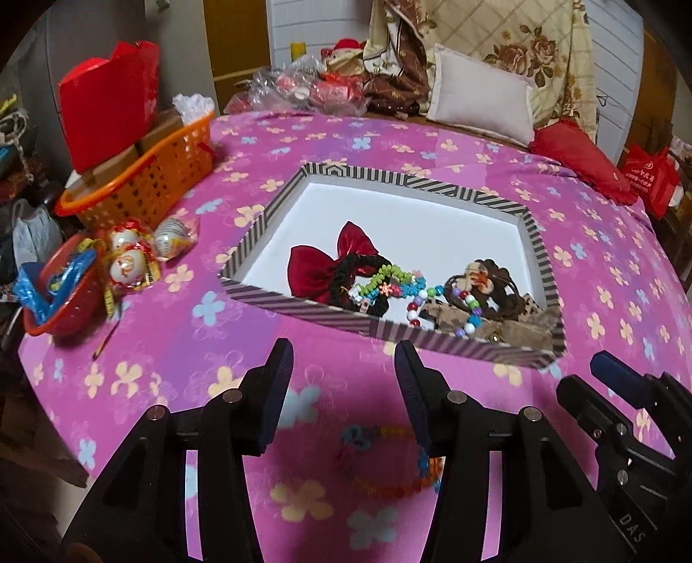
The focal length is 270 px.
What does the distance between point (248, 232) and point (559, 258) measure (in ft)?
1.354

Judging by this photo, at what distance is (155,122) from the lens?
1.065ft

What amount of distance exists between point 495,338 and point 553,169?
547 mm

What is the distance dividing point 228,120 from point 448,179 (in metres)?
0.615

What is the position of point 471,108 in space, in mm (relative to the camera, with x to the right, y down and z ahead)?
(430, -583, 673)

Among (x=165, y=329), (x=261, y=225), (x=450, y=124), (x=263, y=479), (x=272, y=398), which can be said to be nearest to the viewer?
(x=272, y=398)

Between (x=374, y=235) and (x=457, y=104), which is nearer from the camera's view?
(x=374, y=235)

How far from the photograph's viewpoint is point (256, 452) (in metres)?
0.065

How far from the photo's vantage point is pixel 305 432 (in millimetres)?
177

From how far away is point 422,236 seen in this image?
1.001ft

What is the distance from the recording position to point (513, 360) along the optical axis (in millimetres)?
192

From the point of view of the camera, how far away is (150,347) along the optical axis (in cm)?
21.8

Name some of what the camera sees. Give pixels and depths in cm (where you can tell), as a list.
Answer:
- orange-and-multicolour bead bracelet (402, 472)
- striped box (277, 204): 30.8 cm
- pink flowered bedspread (605, 276)
- painted wooden charm (485, 276): 23.1 cm
- black scrunchie (362, 260): 24.9 cm
- red bow (319, 264): 23.6 cm

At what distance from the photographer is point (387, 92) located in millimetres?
693

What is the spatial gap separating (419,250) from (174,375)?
28.6 cm

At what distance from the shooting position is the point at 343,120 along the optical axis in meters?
0.609

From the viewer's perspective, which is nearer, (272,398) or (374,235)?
(272,398)

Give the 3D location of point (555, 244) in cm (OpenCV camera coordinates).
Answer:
(32.5, -5.9, 30.8)
